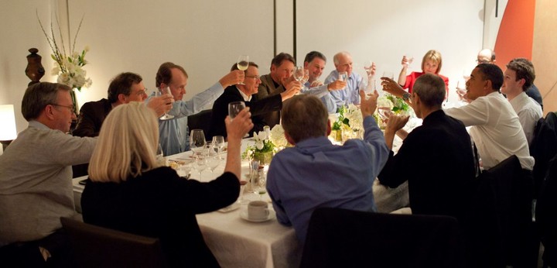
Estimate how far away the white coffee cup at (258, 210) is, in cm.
218.2
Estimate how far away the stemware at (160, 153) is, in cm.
266.4
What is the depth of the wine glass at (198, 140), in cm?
310.7
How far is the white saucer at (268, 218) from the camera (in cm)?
221.3
